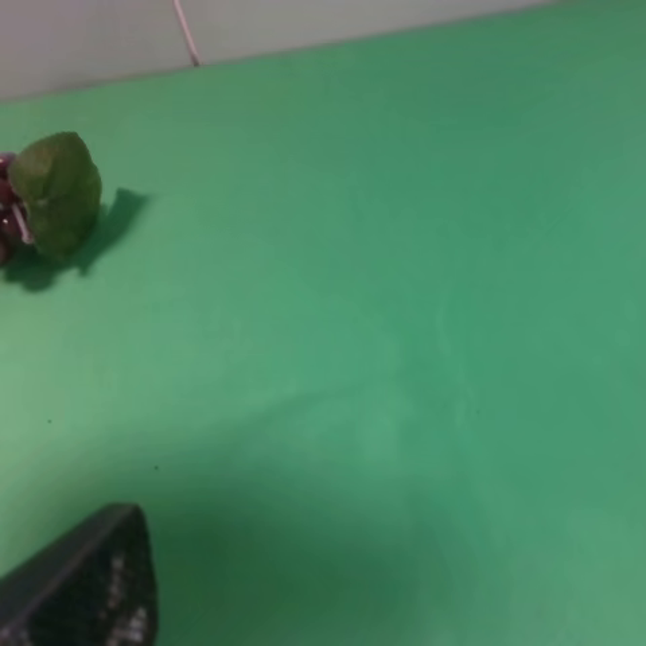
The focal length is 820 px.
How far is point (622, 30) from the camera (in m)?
0.629
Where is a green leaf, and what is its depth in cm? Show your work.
Pixel: (55, 178)
Edges: (40, 140), (81, 245)
Apparent span = √((81 − 40)² + (245 − 140)²) = 113 px
Physical span ≈ 6.7 cm
Distance from the camera = focal length × physical span / apparent span = 820 × 6.7 / 113 = 48.6 cm
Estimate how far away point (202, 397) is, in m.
0.448
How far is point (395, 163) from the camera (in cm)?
55.8
